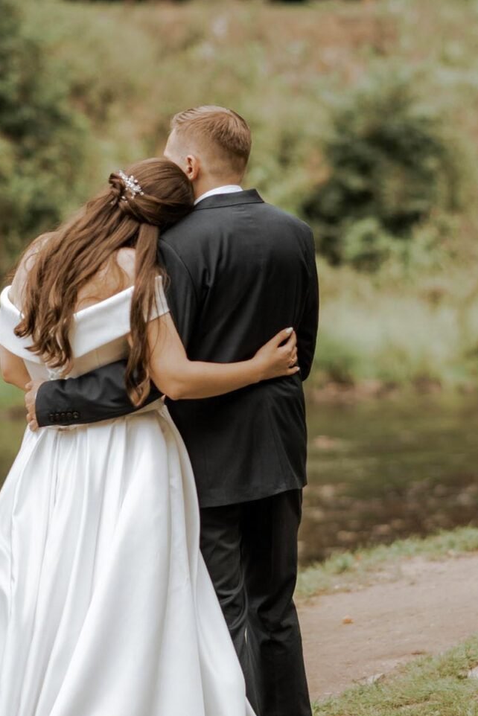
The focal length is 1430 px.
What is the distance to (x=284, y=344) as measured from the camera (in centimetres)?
480

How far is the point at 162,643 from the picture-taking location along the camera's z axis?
455 cm

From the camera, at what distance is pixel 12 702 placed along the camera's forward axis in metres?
4.54

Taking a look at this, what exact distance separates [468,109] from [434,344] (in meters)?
6.89

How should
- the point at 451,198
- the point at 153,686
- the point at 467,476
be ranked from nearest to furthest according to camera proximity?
the point at 153,686, the point at 467,476, the point at 451,198

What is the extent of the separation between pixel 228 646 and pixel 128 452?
71 cm

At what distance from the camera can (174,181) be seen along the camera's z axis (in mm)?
4669

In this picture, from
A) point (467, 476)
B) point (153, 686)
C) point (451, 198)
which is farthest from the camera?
point (451, 198)

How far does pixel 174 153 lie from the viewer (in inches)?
191

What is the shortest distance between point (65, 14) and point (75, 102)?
141 centimetres

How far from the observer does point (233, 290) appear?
15.6 ft

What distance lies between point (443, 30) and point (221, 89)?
519 centimetres

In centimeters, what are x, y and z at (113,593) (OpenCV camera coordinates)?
(-39, 73, 448)

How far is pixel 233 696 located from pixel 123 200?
1.62 m

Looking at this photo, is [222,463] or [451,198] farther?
[451,198]

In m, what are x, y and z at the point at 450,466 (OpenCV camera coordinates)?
(2.00, 1.02, 13.57)

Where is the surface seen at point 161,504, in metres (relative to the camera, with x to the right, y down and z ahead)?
(-0.25, 0.46, 4.58)

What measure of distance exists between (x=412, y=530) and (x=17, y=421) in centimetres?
693

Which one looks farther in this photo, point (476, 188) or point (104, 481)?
point (476, 188)

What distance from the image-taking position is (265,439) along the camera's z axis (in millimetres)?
4826

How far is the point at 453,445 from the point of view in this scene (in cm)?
1469

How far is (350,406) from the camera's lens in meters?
17.7

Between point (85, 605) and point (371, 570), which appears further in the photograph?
point (371, 570)
